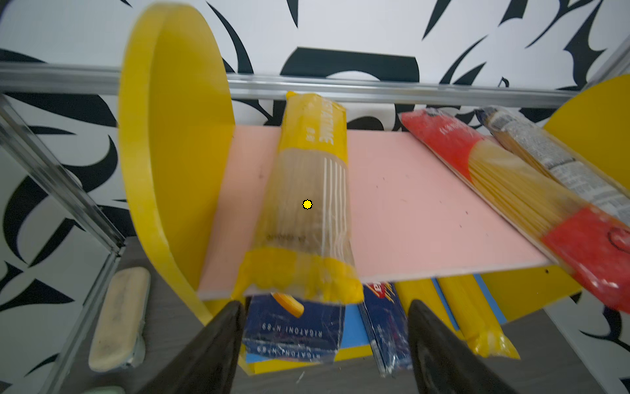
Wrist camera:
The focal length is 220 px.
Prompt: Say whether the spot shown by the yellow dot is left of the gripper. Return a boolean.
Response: true

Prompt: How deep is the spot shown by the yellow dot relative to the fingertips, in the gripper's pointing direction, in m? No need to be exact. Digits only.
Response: 0.09

